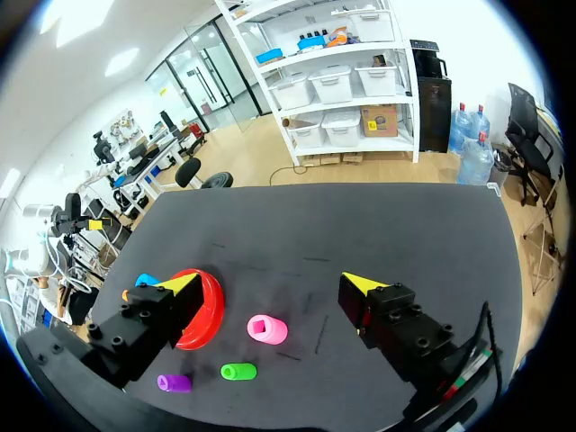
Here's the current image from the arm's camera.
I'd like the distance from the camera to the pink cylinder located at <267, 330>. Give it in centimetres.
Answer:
19.8 centimetres
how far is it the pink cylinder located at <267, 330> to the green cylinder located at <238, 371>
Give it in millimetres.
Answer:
73 millimetres
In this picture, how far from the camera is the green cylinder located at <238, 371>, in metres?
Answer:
0.173 metres
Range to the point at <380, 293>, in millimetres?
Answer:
68 millimetres
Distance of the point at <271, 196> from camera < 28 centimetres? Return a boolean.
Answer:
false
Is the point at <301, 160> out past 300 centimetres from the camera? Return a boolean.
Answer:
false
